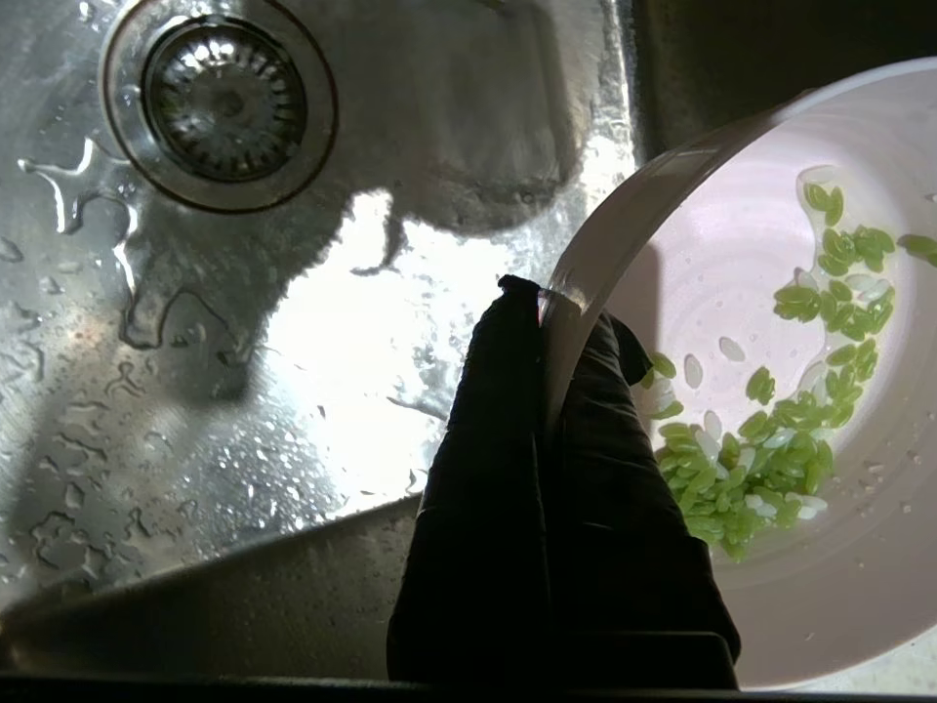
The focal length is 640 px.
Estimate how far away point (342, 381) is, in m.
0.399
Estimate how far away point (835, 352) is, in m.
0.164
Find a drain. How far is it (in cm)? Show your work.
Pixel: (215, 76)
Endpoints: (106, 105), (334, 105)
Size in the image = 334 - 106 = 228 px
True size ~ 11.2 cm
Distance = focal length * true size / size in the image = 640 * 11.2 / 228 = 31.4 cm
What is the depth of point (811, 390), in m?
0.165
